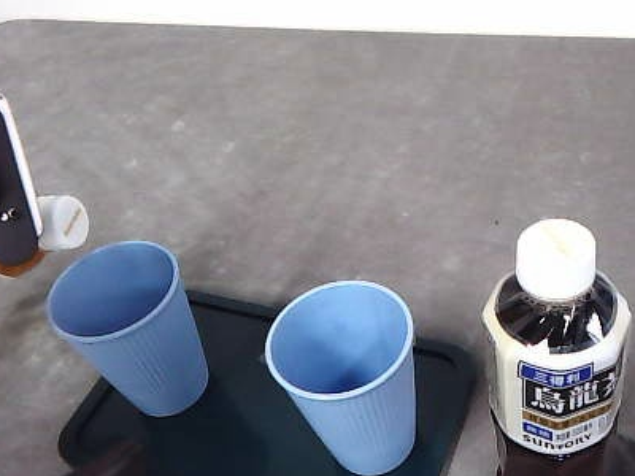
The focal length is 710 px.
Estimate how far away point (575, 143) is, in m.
0.64
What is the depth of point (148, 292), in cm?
48.2
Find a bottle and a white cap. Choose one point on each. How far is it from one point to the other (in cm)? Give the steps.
Bottle: pixel (554, 316), depth ≈ 28.9 cm
White cap: pixel (558, 245), depth ≈ 27.9 cm
Offset across the image ≈ 2.8 cm
Depth offset = 28.9 − 27.9 = 1.0 cm
Total distance = √(offset across the image² + depth offset²) = √(2.8² + 1.0²) = 3.0 cm
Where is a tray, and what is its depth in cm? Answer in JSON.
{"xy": [240, 459], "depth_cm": 47.0}
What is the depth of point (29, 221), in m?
0.34
